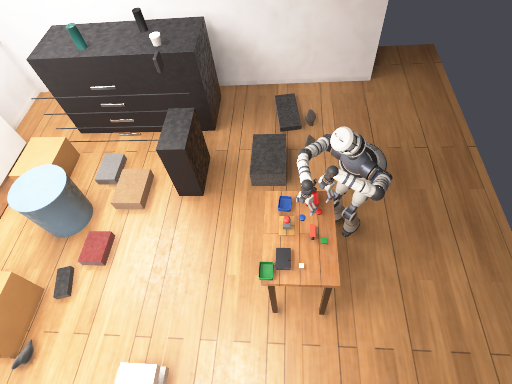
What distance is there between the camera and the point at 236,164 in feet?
11.424

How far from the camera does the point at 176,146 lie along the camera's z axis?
274.1 cm

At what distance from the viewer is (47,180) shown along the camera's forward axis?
290.3cm

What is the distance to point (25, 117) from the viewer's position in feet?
13.921

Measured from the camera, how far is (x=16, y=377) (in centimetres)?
250.2

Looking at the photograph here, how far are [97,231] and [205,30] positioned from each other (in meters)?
2.249

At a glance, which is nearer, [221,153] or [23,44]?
[221,153]

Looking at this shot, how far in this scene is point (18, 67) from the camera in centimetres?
416.4

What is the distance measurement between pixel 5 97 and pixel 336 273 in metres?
4.353

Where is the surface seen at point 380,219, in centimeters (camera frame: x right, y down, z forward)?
(112.0, 24.7, 296.9)

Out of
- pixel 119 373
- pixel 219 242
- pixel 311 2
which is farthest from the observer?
pixel 311 2

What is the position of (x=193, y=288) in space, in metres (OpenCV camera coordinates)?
(-0.524, 0.809, 2.767)

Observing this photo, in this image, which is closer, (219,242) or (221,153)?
(219,242)

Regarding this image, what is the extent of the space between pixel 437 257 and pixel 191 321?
2.072 m

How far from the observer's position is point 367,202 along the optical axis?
3079mm

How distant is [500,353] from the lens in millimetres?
2303

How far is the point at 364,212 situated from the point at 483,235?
97.8cm

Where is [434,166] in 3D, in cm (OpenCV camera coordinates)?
(175.2, -25.0, 323.8)

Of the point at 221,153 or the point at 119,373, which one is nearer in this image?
the point at 119,373

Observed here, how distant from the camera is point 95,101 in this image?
3536 millimetres

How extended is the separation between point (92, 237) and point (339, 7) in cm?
329.7

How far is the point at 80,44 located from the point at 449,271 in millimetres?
3822

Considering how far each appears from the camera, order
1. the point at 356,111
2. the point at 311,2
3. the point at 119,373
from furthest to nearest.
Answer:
the point at 356,111, the point at 311,2, the point at 119,373
